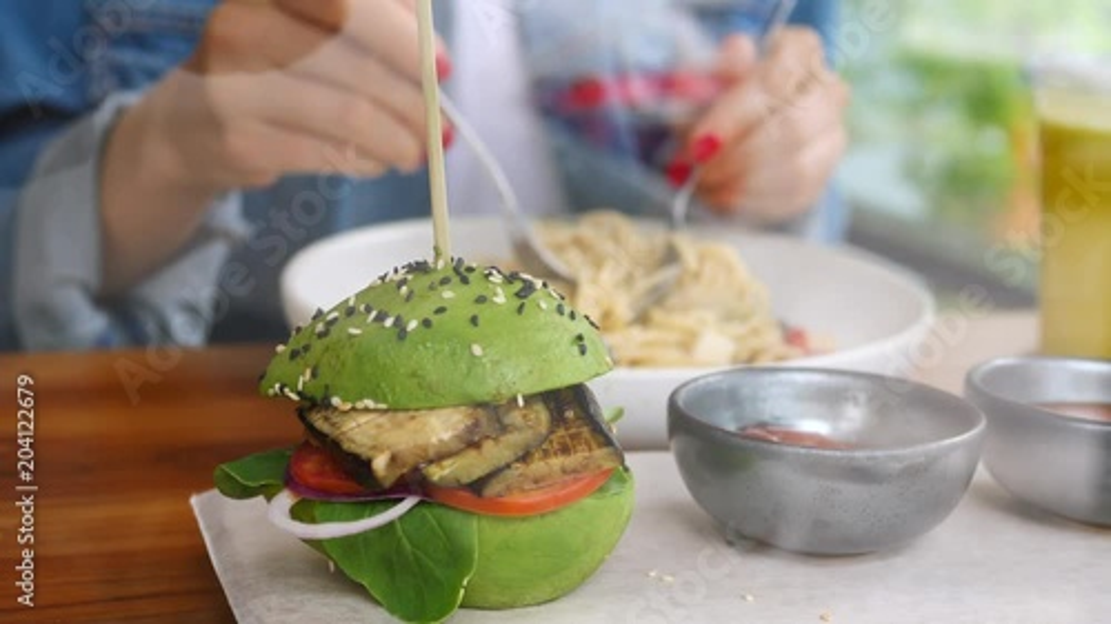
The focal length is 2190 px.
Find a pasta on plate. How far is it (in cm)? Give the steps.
Position in the image: (685, 312)
Opposite edges: (541, 236), (798, 356)
Span in the image = sqrt((798 - 541)**2 + (356 - 236)**2) = 284 px
True span ~ 10.6 cm
Depth = focal length * true span / span in the image = 2190 * 10.6 / 284 = 81.7 cm
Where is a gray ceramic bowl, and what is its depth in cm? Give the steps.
Position in the image: (823, 482)
Opposite edges: (672, 445), (974, 467)
Span in the image = sqrt((974 - 672)**2 + (467 - 445)**2) = 303 px
True span ~ 8.1 cm
Depth = focal length * true span / span in the image = 2190 * 8.1 / 303 = 58.5 cm
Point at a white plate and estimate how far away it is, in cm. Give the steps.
Position in the image: (781, 263)
Opposite edges: (287, 272), (927, 325)
Span in the image = sqrt((927 - 287)**2 + (325 - 272)**2) = 642 px
True span ~ 24.1 cm
Depth = focal length * true span / span in the image = 2190 * 24.1 / 642 = 82.2 cm
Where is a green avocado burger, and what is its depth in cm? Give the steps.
Position in the image: (447, 443)
Opposite edges: (265, 371), (629, 514)
Span in the image = sqrt((629 - 265)**2 + (514 - 371)**2) = 391 px
True span ~ 9.7 cm
Depth = focal length * true span / span in the image = 2190 * 9.7 / 391 = 54.3 cm
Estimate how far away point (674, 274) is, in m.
0.829
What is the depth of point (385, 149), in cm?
85.4
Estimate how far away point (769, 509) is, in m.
0.581
